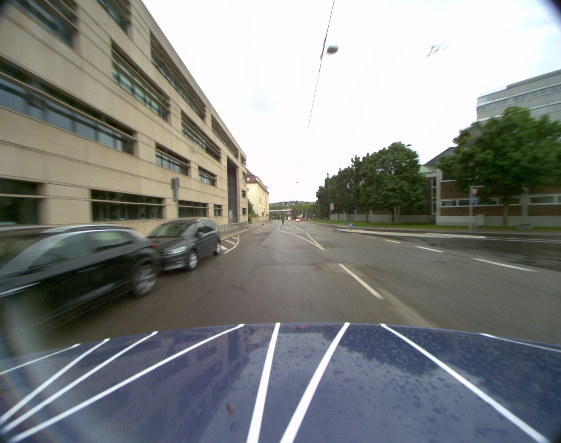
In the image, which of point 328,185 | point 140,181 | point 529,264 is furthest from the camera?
point 328,185

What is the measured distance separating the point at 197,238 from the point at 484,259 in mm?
11978

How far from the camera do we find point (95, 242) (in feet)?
11.3

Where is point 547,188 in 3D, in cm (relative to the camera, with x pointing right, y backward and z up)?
(2337, -1810, 288)

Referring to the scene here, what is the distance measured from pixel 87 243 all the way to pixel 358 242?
15.4m

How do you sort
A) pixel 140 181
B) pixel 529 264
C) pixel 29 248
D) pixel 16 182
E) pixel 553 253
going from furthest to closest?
pixel 553 253 > pixel 140 181 > pixel 529 264 > pixel 16 182 > pixel 29 248

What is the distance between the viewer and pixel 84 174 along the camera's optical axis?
9.86m

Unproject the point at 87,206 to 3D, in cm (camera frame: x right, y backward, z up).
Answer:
(-946, -998, 73)

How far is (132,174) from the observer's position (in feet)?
42.5

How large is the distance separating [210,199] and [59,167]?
17.7 m

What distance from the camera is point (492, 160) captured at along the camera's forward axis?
2131cm

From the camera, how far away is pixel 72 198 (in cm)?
926

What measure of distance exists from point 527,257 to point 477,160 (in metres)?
13.0

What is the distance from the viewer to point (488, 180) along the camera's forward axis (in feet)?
60.8

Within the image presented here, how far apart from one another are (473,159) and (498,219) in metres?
9.78

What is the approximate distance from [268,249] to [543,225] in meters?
29.0

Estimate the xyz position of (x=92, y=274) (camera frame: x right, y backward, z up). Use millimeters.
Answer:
(-2868, -3105, -816)

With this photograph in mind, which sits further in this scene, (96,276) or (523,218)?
(523,218)

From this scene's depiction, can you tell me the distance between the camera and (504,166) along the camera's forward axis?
17296 millimetres

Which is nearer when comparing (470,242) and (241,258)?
(241,258)

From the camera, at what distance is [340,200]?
5176 cm

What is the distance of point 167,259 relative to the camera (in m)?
5.66

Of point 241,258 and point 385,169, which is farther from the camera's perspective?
point 385,169
